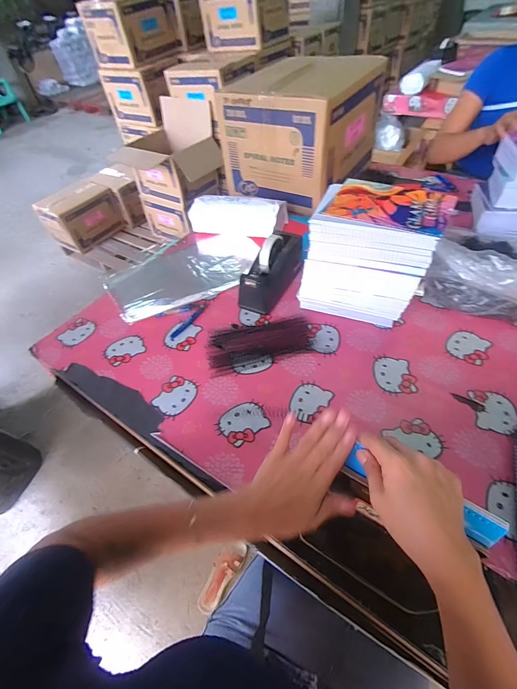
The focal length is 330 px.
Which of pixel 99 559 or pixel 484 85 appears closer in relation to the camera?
pixel 99 559

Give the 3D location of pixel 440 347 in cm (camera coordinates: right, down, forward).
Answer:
(36.2, 0.7, 65.9)

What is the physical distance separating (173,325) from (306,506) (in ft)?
1.63

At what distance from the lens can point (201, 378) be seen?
2.138 ft

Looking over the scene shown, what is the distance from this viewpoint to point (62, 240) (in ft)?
8.17

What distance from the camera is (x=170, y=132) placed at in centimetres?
237.2

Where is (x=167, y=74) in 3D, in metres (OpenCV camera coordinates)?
(-0.581, -1.730, 2.124)

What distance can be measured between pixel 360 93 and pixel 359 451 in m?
1.02

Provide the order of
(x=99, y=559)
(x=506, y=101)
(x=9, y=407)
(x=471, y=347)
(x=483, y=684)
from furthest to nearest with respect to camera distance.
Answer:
(x=9, y=407) > (x=506, y=101) > (x=471, y=347) > (x=99, y=559) > (x=483, y=684)

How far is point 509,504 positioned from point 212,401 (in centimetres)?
47.8

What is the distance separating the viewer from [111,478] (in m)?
1.47

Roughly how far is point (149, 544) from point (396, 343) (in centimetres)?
54.9

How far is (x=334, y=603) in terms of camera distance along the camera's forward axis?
0.44 m

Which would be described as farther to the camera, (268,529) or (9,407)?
(9,407)

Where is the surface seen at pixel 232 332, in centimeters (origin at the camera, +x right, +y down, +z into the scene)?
(-5.6, -2.5, 72.5)

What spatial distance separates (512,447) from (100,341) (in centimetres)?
79.8

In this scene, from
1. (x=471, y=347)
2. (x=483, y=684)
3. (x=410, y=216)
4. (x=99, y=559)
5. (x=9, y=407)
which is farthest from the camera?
(x=9, y=407)

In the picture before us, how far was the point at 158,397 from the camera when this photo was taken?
2.074ft

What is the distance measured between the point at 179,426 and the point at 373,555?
353 mm

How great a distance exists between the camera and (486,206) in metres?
0.79

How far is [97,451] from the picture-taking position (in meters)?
1.51

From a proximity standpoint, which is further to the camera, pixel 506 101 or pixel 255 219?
pixel 506 101

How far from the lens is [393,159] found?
6.987 feet
